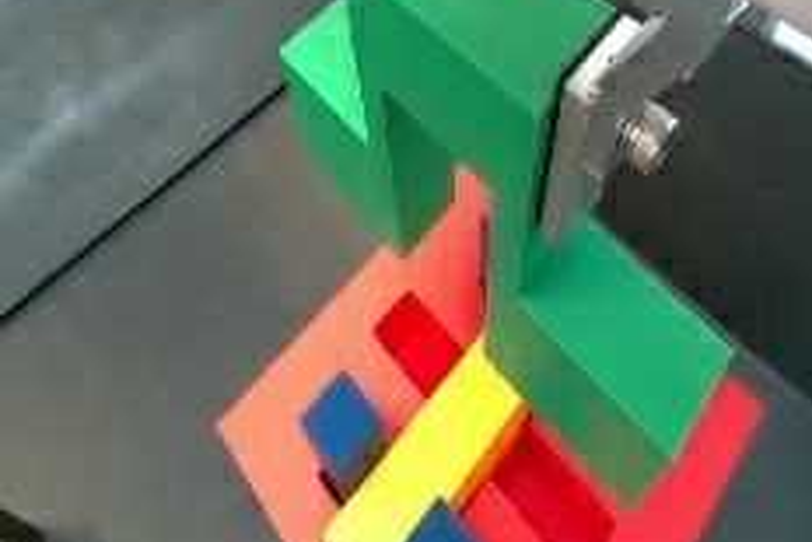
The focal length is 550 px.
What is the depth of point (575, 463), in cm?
30.6
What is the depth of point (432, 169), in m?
0.198
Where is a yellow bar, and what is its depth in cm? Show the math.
Pixel: (463, 435)
Opposite edges: (390, 452), (464, 504)
Size in the image = √((464 − 390)² + (504 − 452)²) = 90 px
True size ≈ 4.4 cm
Distance from the camera = focal length × true size ÷ size in the image = 550 × 4.4 ÷ 90 = 26.9 cm
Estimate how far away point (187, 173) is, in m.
0.499
